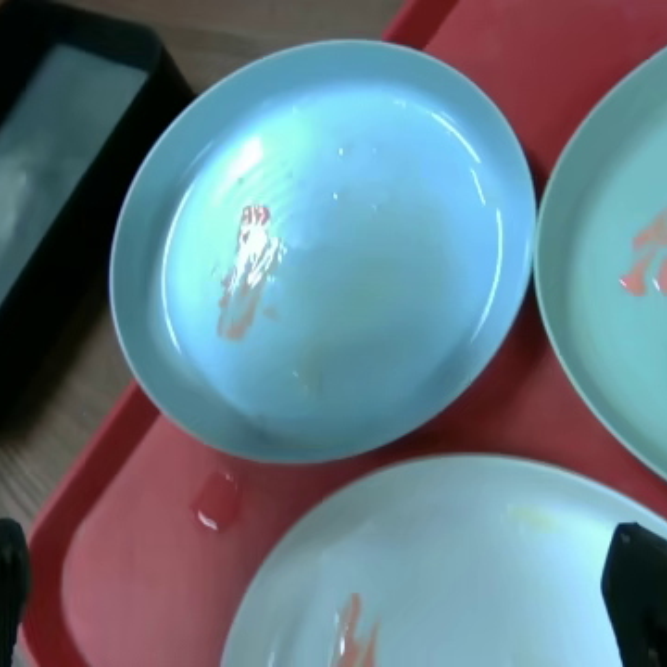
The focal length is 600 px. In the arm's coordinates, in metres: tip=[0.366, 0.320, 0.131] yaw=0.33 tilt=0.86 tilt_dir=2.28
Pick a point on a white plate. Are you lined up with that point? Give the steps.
White plate: at (464, 538)
Spot straight below the gripper: (467, 552)
Error right in the picture ≈ -0.002 m
Error up in the picture ≈ 0.005 m
Picture right, in the arm's axes = (cos(yaw), sin(yaw)) = (cos(0.33), sin(0.33)) = (0.946, 0.324)
Picture up, in the arm's axes = (-sin(yaw), cos(yaw)) = (-0.324, 0.946)
Move = error right · picture right + error up · picture up = -0.002 · (0.946, 0.324) + 0.005 · (-0.324, 0.946) = (-0.004, 0.004) m
New position = tip + move = (0.366, 0.320) + (-0.004, 0.004) = (0.362, 0.324) m
Length of the move = √((-0.004)² + 0.004²) = 0.006 m
Lined up (within 0.02 m)? 0.006 < 0.02, so yes
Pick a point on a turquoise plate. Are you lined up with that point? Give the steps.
Turquoise plate: at (325, 241)
Spot straight below the gripper: (467, 552)
Error right in the picture ≈ -0.051 m
Error up in the picture ≈ 0.128 m
Picture right, in the arm's axes = (cos(yaw), sin(yaw)) = (cos(0.33), sin(0.33)) = (0.946, 0.324)
Picture up, in the arm's axes = (-sin(yaw), cos(yaw)) = (-0.324, 0.946)
Move = error right · picture right + error up · picture up = -0.051 · (0.946, 0.324) + 0.128 · (-0.324, 0.946) = (-0.090, 0.105) m
New position = tip + move = (0.366, 0.320) + (-0.090, 0.105) = (0.276, 0.425) m
Length of the move = √((-0.090)² + 0.105²) = 0.138 m
Lined up (within 0.02 m)? 0.138 ≥ 0.02, so no
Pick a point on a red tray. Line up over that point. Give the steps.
Red tray: at (143, 577)
Spot straight below the gripper: (467, 552)
Error right in the picture ≈ -0.145 m
Error up in the picture ≈ -0.012 m
Picture right, in the arm's axes = (cos(yaw), sin(yaw)) = (cos(0.33), sin(0.33)) = (0.946, 0.324)
Picture up, in the arm's axes = (-sin(yaw), cos(yaw)) = (-0.324, 0.946)
Move = error right · picture right + error up · picture up = -0.145 · (0.946, 0.324) + (-0.012) · (-0.324, 0.946) = (-0.133, -0.058) m
New position = tip + move = (0.366, 0.320) + (-0.133, -0.058) = (0.233, 0.262) m
Length of the move = √((-0.133)² + (-0.058)²) = 0.145 m
Lined up already (within 0.02 m)? 0.145 ≥ 0.02, so no
